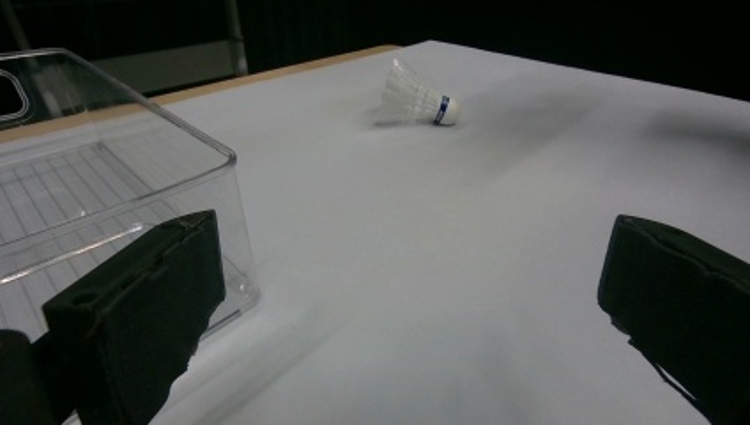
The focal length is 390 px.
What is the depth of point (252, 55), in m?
1.701
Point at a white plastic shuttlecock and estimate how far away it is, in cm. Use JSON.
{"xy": [413, 101], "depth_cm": 36.3}
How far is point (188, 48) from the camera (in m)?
1.703
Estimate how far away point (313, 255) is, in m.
0.221
